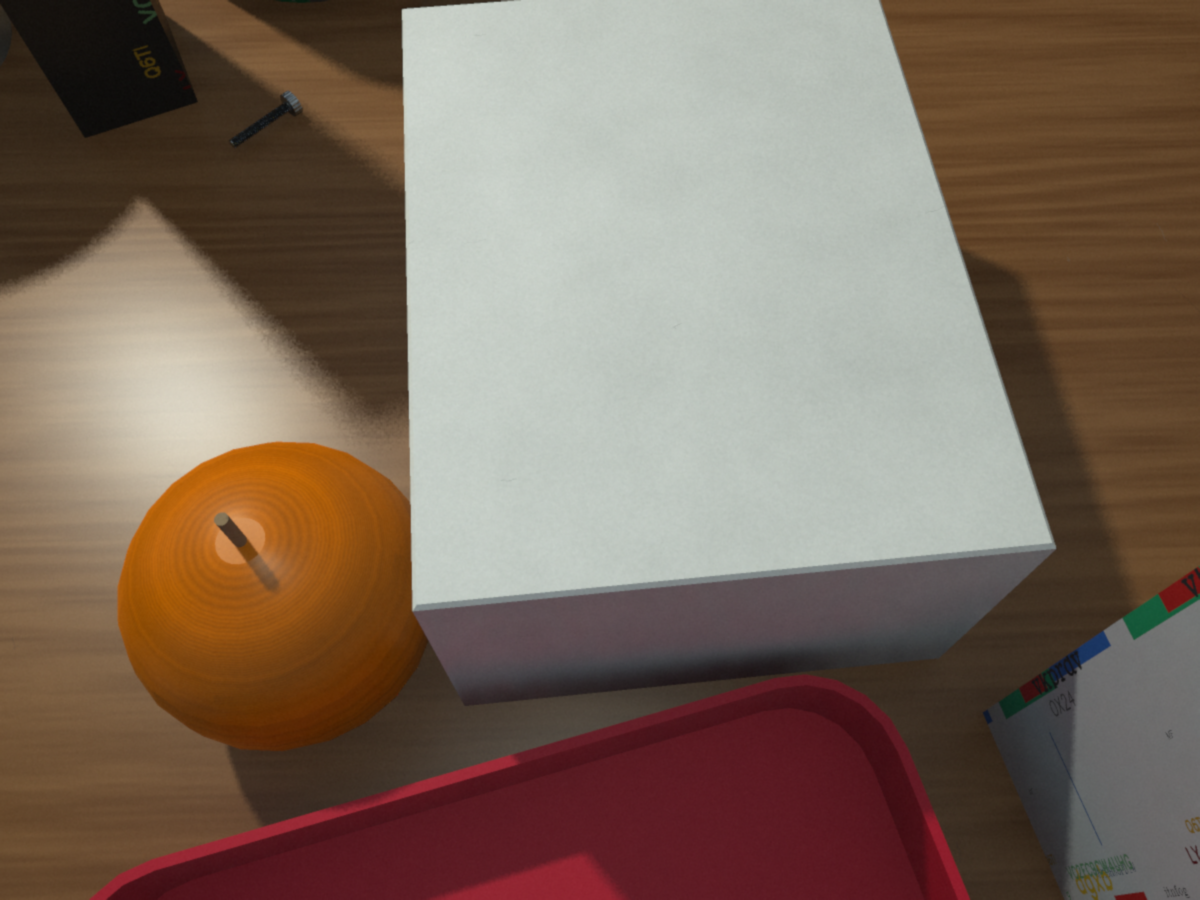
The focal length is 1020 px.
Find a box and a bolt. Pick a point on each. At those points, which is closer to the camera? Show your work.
Box: at (690, 352), depth ~ 18.8 cm
Bolt: at (265, 121), depth ~ 30.2 cm
Depths: 18.8 < 30.2
Answer: box
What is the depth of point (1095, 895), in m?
0.196
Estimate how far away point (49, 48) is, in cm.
27.8
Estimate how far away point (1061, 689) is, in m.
0.190
